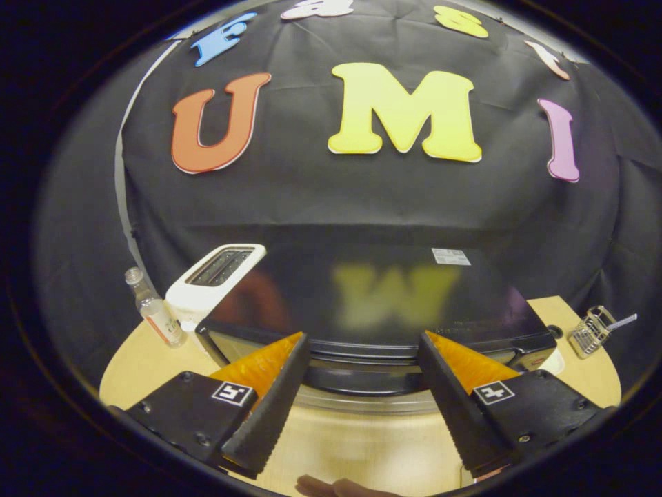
nearer item, the spot at pixel (291, 128) vs the spot at pixel (409, 368): the spot at pixel (409, 368)
nearer item, the spot at pixel (355, 335) vs the spot at pixel (536, 196): the spot at pixel (355, 335)
est. distance the spot at pixel (291, 128) to the spot at pixel (409, 368): 534 millimeters
depth at the spot at pixel (516, 235): 435 millimeters
the spot at pixel (317, 182) depth (from camera): 476 millimeters
measured depth of the spot at pixel (383, 121): 405 millimeters
